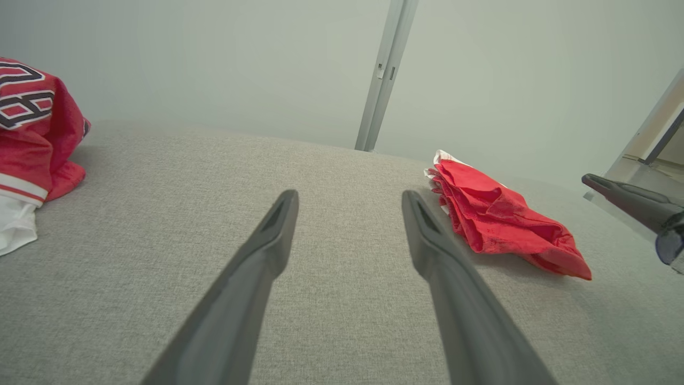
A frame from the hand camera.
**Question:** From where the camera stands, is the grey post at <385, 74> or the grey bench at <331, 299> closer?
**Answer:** grey bench

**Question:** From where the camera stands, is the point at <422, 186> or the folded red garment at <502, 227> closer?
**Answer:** folded red garment at <502, 227>

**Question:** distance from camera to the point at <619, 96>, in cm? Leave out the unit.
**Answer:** 83.9

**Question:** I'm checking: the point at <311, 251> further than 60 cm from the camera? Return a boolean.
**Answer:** false

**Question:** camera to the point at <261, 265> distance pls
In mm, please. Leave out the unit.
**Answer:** 73

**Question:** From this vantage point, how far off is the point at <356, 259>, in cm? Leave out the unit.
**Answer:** 25.9

